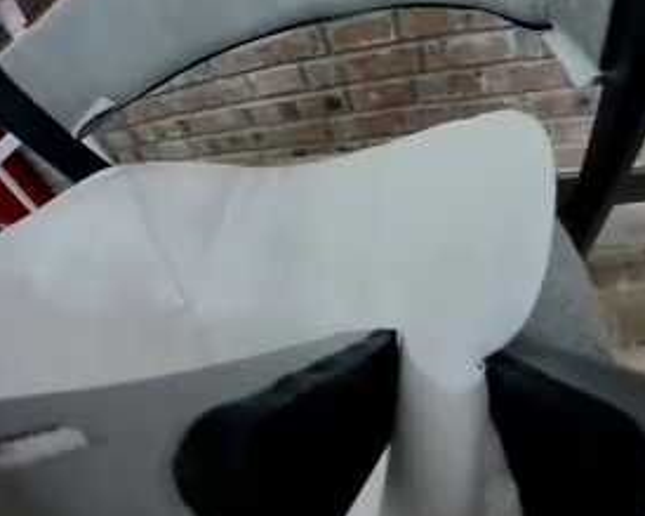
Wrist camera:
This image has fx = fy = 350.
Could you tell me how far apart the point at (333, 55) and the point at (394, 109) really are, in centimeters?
About 14.2 centimeters
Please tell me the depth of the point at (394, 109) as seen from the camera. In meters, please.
About 0.568 meters
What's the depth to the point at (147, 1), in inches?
About 11.3 inches
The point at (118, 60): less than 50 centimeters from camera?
Yes
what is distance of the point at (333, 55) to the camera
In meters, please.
About 0.515 meters
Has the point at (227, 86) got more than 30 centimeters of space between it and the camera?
Yes
